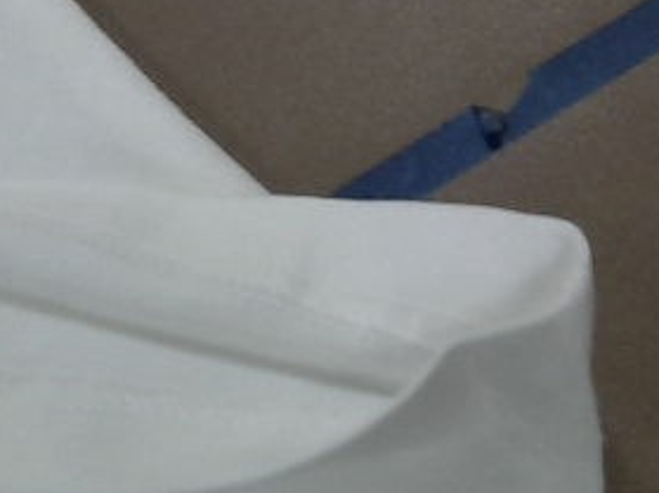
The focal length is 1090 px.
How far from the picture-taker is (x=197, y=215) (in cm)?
18.6

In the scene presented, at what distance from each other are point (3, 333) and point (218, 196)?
41 mm

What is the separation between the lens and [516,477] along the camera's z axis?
16.5 centimetres

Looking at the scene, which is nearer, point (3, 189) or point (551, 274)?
point (551, 274)

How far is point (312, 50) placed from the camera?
20.2 centimetres

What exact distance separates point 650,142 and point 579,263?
0.03 meters

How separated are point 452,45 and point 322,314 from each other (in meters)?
0.06

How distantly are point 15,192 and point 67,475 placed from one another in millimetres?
50

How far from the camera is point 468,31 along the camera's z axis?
0.20 metres

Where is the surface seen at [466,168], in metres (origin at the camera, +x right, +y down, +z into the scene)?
(0.024, -0.014, 0.188)

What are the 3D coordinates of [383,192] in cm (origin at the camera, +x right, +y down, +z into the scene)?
(0.9, -0.9, 19.0)

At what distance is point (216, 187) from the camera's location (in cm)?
19.4

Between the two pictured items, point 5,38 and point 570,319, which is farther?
point 5,38

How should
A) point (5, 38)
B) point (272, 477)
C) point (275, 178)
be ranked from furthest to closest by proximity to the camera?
1. point (5, 38)
2. point (275, 178)
3. point (272, 477)

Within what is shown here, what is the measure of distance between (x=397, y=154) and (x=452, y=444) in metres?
0.05

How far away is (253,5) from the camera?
0.683ft

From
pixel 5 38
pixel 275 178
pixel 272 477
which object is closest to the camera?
pixel 272 477

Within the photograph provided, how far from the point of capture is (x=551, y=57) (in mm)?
191

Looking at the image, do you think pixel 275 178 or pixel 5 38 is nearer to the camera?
pixel 275 178

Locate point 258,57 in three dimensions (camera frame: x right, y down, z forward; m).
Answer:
(-0.013, -0.035, 0.204)

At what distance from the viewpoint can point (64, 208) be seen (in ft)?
0.63

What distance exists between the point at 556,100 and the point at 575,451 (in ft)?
0.20

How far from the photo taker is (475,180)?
18.7 cm
